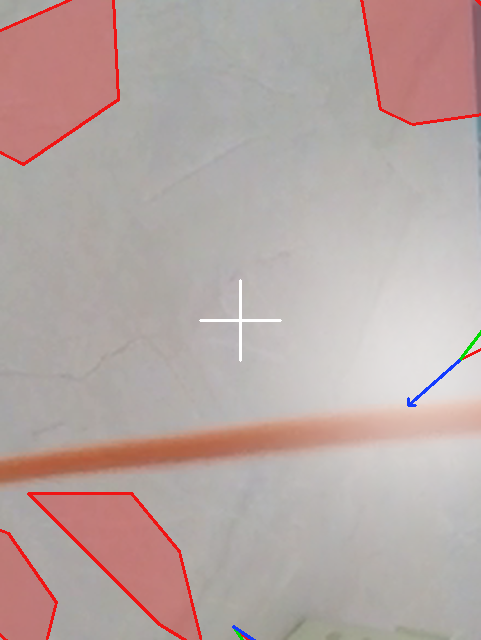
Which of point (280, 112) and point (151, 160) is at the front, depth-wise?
Point (151, 160)
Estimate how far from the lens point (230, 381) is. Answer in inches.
14.6 inches
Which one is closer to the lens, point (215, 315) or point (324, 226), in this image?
Point (215, 315)
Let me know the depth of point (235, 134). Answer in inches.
14.5 inches
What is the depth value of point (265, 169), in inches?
15.2 inches
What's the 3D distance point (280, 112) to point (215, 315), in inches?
4.0 inches
